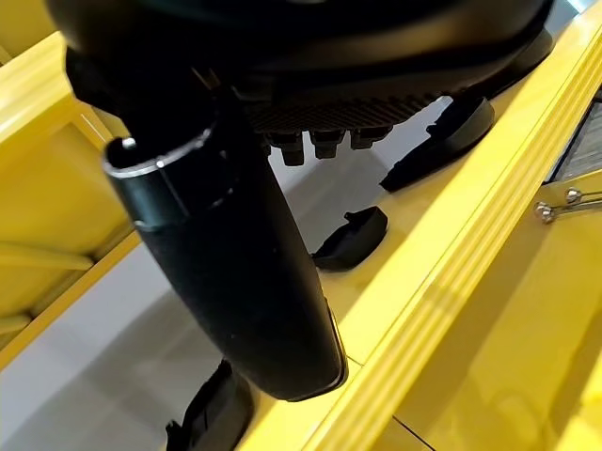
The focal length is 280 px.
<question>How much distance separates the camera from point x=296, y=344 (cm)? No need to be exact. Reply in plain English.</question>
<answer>That's 8cm.</answer>
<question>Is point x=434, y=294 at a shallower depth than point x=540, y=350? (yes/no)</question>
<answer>Yes.</answer>
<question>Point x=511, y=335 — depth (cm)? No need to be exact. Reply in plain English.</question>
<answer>Somewhere near 63cm.</answer>
